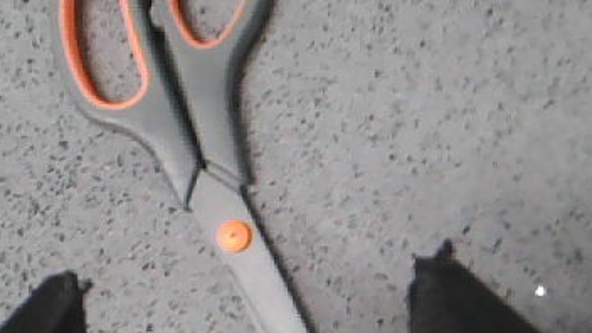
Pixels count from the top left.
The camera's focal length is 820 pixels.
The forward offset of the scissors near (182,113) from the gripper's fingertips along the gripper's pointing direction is 153 mm.
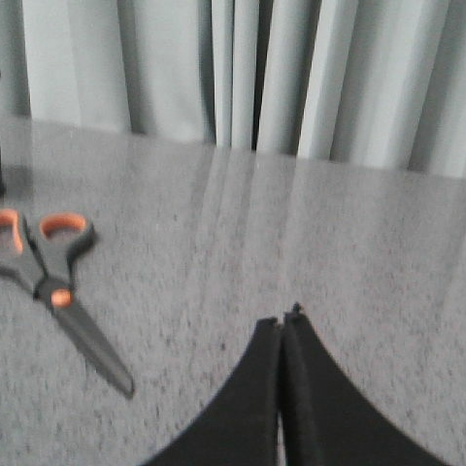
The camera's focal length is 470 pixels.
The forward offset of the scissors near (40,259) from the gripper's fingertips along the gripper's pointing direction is 182 mm.
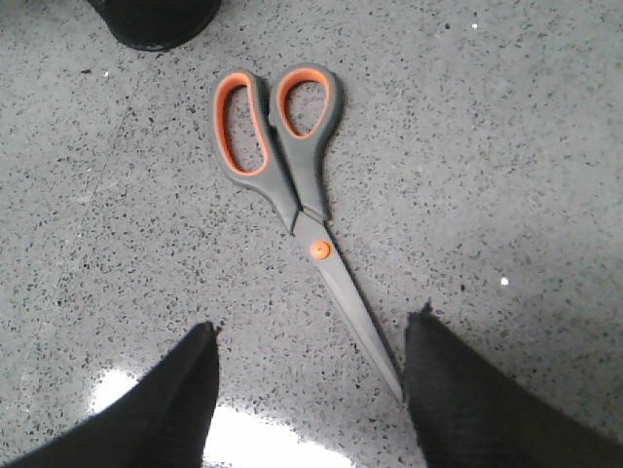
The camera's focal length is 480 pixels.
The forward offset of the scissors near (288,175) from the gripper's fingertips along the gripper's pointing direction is 156 mm.
